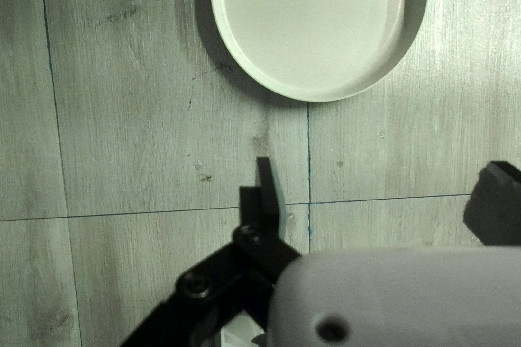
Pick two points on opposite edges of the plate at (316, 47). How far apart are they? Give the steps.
Real span: about 21.2 cm
Opposite edges: (229, 50), (406, 50)
Span in pixels = 406 - 229 = 177 px
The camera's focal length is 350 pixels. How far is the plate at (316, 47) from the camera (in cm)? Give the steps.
Distance from the camera = focal length * real span / span in pixels = 350 * 21.2 / 177 = 41.9 cm
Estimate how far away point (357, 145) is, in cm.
44.3
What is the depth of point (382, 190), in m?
0.452
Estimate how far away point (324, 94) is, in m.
0.421
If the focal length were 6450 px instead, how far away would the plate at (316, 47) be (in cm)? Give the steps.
Distance from the camera = focal length * real span / span in pixels = 6450 * 21.2 / 177 = 772.5 cm
